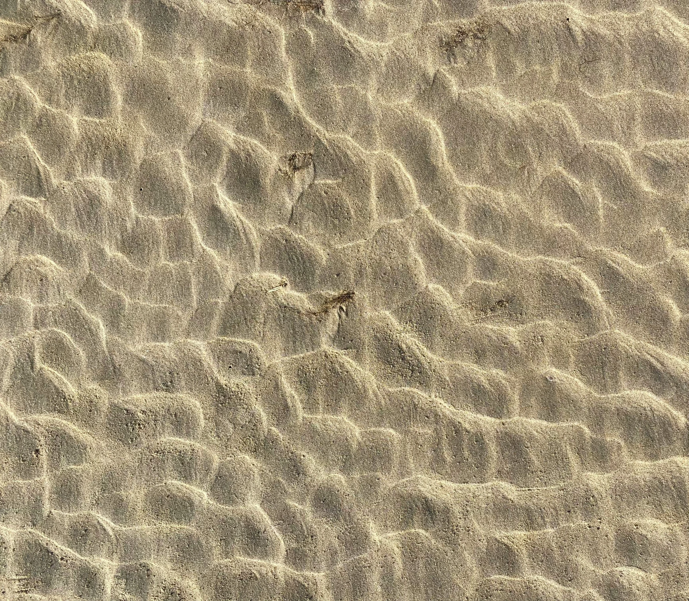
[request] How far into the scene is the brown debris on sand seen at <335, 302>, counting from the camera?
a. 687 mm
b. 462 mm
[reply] a. 687 mm
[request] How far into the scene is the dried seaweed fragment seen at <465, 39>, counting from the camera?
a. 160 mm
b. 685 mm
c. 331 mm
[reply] b. 685 mm
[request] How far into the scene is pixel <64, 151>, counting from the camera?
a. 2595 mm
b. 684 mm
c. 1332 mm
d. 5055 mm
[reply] b. 684 mm
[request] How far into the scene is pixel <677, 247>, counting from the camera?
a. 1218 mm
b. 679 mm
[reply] b. 679 mm
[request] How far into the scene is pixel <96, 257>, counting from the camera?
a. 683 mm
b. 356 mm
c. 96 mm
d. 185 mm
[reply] a. 683 mm
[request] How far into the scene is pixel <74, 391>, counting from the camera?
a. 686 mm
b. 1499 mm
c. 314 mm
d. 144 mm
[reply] a. 686 mm
